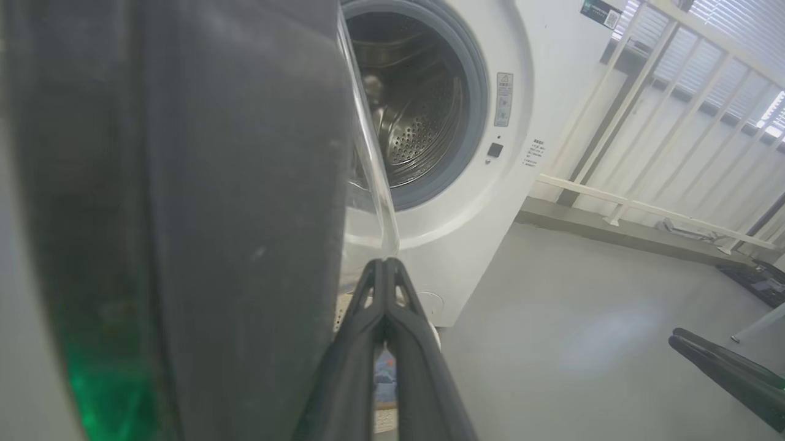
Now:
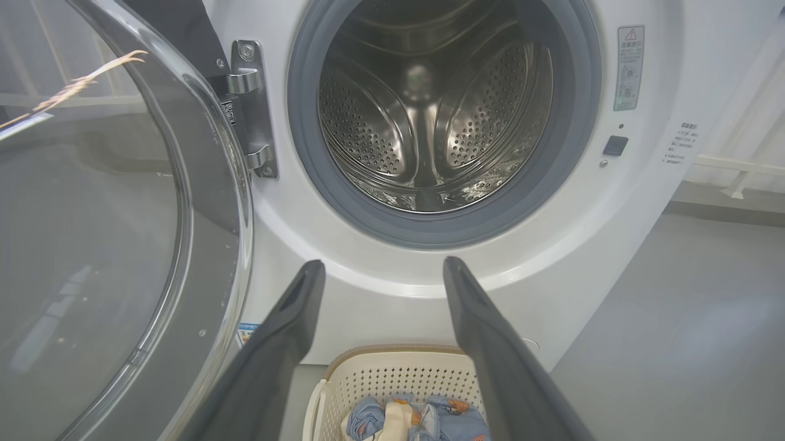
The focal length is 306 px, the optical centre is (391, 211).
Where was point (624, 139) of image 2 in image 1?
[500, 146]
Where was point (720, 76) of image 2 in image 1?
[557, 112]
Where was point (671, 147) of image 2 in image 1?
[528, 155]
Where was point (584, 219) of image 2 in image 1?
[474, 201]
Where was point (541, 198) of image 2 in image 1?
[446, 181]
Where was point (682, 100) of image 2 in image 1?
[534, 124]
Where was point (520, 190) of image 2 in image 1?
[433, 174]
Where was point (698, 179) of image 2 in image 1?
[584, 207]
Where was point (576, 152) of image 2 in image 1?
[470, 150]
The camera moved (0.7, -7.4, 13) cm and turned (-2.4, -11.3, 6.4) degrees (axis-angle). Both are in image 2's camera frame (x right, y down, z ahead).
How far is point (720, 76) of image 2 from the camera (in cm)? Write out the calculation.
In image 1: (557, 112)
Lens distortion: too large to triangulate
Estimated depth ≈ 27.4 cm
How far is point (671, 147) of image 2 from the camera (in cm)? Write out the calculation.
In image 1: (528, 155)
Lens distortion: too large to triangulate
Estimated depth ≈ 31.4 cm
